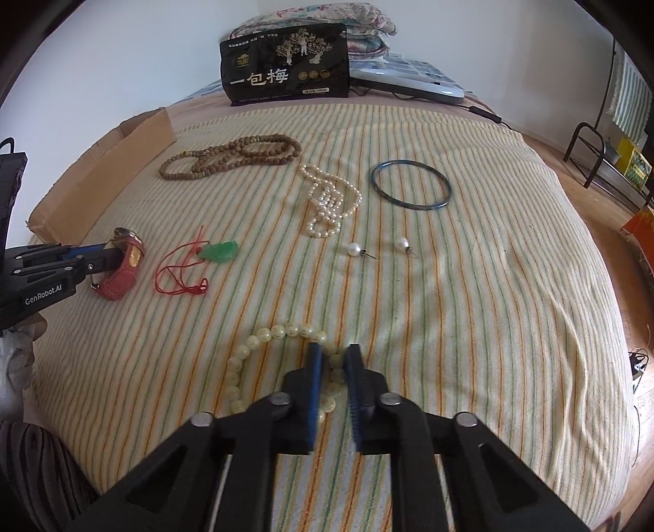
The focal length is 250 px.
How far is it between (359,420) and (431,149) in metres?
0.265

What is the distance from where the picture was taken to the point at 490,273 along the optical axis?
144 millimetres

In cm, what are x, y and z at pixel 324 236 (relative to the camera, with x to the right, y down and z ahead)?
(-0.3, -3.2, 16.6)

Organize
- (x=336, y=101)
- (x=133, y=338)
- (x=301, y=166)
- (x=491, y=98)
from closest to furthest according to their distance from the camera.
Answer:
(x=133, y=338)
(x=301, y=166)
(x=336, y=101)
(x=491, y=98)

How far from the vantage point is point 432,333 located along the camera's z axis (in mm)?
126

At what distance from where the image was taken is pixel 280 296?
0.467 feet

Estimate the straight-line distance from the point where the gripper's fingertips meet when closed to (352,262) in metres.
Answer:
0.056

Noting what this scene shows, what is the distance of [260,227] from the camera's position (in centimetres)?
17.3

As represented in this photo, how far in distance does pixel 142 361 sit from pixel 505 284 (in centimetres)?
24.0

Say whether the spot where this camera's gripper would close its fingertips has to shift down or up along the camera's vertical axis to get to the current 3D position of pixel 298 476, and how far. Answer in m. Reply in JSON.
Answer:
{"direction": "down", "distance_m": 0.051}

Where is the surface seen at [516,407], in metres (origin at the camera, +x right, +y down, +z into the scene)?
(0.104, 0.068, 0.098)

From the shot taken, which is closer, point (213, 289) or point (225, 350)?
point (225, 350)

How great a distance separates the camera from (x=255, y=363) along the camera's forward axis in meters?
0.122

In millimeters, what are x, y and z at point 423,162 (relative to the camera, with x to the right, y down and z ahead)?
(92, -118, 212)

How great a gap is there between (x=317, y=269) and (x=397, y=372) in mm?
75

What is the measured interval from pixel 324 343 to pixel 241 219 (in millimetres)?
114

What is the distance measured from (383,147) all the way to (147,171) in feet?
0.991

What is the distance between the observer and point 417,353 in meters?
0.121

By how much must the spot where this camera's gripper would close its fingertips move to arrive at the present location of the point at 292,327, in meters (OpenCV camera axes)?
(-0.020, -0.014, 0.002)

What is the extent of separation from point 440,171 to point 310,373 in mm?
212

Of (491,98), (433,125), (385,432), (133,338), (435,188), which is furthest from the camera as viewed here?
(491,98)

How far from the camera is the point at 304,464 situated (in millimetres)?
93

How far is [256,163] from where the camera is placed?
0.222 metres

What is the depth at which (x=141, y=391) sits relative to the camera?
110mm

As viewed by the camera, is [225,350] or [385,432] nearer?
[385,432]

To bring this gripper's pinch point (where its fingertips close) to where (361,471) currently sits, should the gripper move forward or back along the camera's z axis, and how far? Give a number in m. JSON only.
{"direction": "back", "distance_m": 0.039}

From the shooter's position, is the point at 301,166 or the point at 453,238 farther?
the point at 301,166
